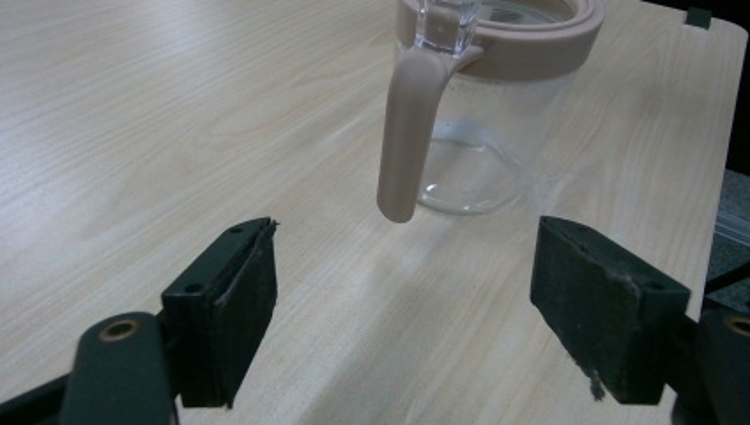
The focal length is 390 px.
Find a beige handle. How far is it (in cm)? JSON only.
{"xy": [425, 66], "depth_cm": 12.2}
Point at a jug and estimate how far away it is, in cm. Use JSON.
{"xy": [496, 52], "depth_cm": 13.1}
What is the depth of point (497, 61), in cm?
13.3
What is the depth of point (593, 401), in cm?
14.2
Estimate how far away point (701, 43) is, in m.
0.347
